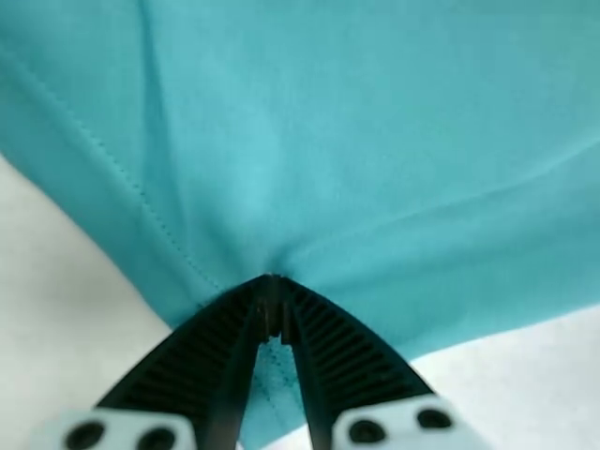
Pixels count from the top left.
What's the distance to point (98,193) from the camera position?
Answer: ~12cm
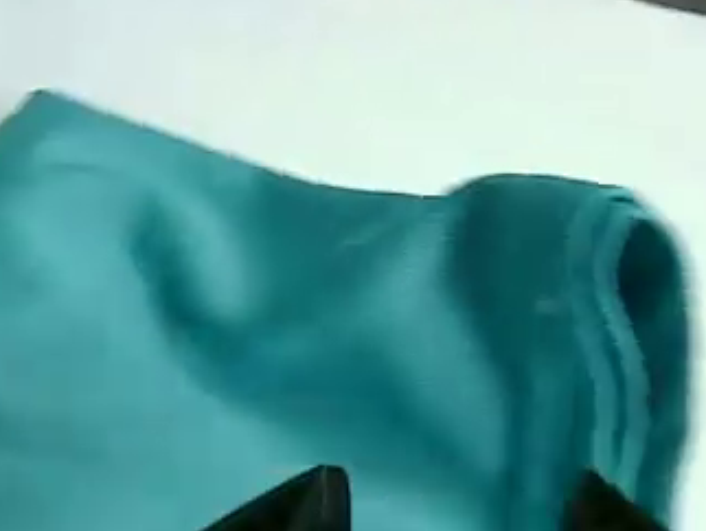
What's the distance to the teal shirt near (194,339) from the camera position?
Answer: ~26cm
